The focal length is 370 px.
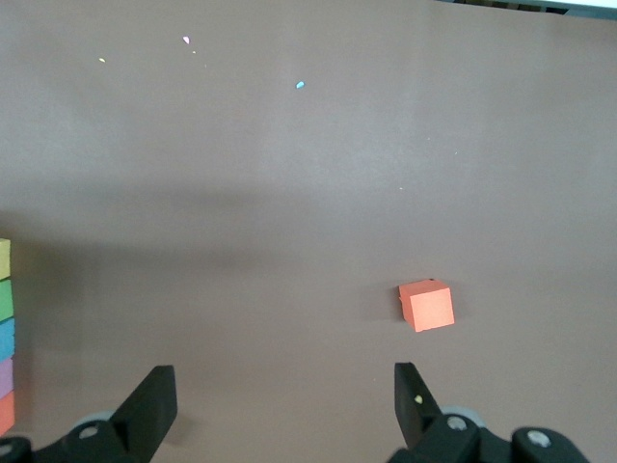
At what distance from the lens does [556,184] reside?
600 millimetres

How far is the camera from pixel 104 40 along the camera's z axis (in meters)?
0.534

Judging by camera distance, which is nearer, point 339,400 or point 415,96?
point 415,96

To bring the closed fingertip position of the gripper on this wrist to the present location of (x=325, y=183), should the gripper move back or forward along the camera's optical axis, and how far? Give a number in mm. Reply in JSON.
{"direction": "forward", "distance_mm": 419}

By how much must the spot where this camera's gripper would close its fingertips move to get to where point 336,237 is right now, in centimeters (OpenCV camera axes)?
(5.2, -5.2, 43.4)

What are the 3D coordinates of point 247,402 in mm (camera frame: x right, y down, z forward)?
(-109, 290, 636)

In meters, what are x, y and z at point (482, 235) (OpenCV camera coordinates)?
(0.281, 0.005, 0.608)

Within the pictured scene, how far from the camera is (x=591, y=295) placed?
63.4 cm

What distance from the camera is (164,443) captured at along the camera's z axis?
25.21 inches

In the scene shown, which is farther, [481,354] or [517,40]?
[481,354]

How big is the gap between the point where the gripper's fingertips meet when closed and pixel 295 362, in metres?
0.490

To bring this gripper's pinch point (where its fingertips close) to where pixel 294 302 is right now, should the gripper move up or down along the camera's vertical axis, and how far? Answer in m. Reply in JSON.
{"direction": "down", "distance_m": 0.054}

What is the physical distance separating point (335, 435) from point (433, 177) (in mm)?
474

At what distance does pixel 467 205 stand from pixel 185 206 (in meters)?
0.446

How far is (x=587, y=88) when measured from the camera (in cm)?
57.8

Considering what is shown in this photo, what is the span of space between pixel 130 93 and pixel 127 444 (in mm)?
556

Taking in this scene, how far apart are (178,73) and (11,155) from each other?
28.1 cm

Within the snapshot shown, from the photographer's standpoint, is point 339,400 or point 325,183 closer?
point 325,183

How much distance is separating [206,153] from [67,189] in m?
0.220

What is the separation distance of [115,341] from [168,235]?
0.201 metres

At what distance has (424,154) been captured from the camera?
0.583m

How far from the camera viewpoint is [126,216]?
576mm

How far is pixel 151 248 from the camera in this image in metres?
0.586

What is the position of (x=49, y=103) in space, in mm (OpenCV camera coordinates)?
(-385, -191, 545)

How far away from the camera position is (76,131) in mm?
553
